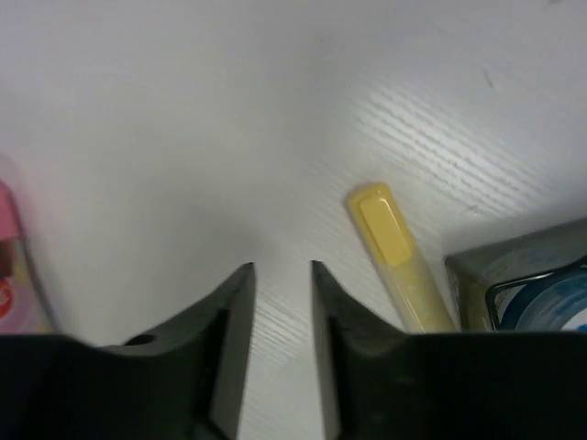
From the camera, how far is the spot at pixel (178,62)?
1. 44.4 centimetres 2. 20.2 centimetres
2
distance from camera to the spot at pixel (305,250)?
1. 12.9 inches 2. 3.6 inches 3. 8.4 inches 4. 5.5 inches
3
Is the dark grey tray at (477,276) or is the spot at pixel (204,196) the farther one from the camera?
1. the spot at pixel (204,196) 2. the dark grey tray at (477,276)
1
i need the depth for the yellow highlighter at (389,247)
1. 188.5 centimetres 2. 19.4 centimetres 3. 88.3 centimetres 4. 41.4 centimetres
2
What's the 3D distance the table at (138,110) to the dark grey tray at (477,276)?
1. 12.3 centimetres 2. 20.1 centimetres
2
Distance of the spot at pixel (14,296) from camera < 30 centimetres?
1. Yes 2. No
1
